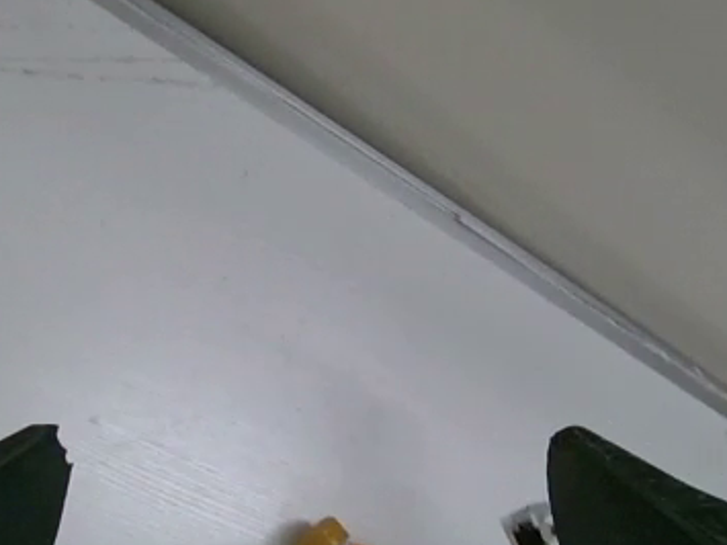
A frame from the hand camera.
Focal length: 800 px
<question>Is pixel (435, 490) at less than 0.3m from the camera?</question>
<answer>no</answer>
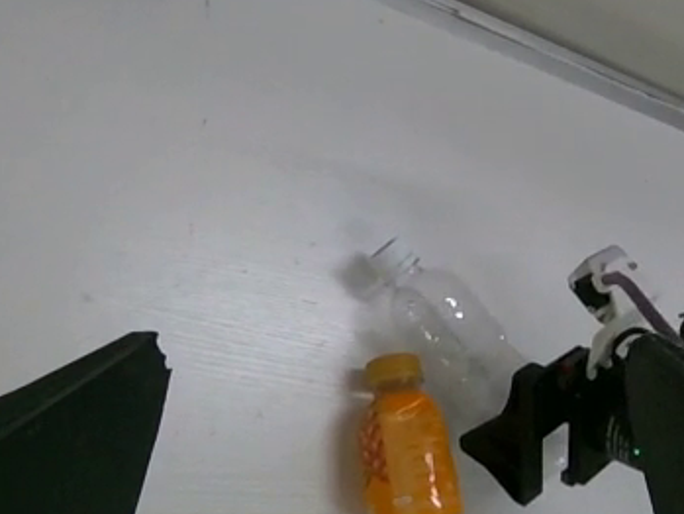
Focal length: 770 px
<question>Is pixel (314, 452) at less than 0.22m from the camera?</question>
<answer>no</answer>
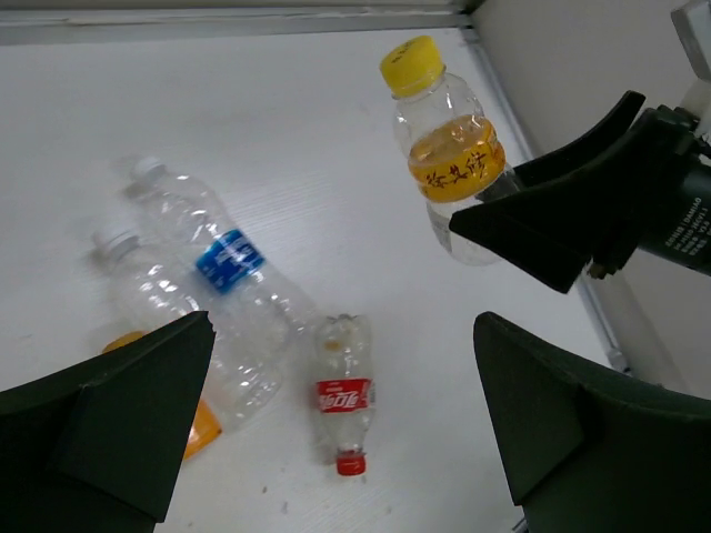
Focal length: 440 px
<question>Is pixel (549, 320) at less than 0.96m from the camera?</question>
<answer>yes</answer>
